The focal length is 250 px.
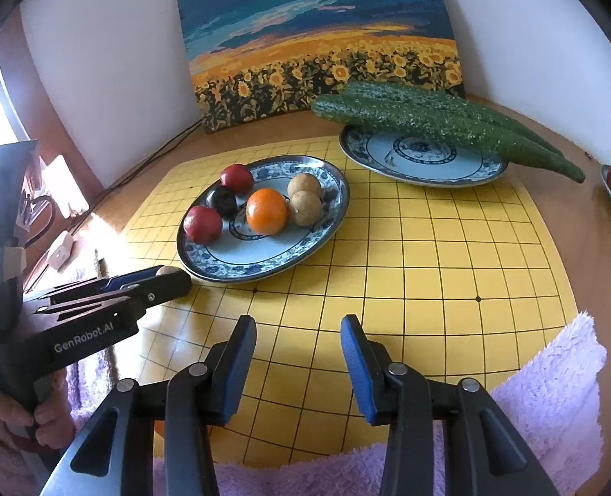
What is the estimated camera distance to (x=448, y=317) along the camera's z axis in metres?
0.12

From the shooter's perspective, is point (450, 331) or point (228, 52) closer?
point (450, 331)

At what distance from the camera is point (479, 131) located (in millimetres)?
159

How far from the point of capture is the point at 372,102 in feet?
0.71

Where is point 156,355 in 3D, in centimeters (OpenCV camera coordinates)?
(-10.5, 7.6, 14.3)

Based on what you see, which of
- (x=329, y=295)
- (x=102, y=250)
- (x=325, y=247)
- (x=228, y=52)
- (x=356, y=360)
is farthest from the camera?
(x=228, y=52)

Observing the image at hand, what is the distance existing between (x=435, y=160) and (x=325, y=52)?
0.29 m

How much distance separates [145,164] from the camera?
44.0 cm

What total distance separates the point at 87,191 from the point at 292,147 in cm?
49.0

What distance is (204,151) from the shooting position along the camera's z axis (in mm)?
373

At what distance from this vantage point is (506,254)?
0.436 ft

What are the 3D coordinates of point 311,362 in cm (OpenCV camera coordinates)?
(0.3, 6.1, 12.4)

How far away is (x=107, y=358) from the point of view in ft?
0.46

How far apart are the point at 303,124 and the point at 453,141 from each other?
0.749 feet

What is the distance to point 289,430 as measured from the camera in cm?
10.1

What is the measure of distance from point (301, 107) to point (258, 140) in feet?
0.39

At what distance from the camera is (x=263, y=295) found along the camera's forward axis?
159 mm

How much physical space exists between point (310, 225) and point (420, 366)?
4.73 inches

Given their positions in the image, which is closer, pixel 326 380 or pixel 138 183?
pixel 326 380

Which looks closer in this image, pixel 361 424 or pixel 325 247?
pixel 361 424

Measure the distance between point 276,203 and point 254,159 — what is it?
0.15 m

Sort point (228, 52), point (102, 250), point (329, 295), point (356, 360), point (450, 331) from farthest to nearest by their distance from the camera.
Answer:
point (228, 52) → point (102, 250) → point (329, 295) → point (450, 331) → point (356, 360)

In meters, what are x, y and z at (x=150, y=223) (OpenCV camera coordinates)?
(-0.183, -0.030, 0.258)
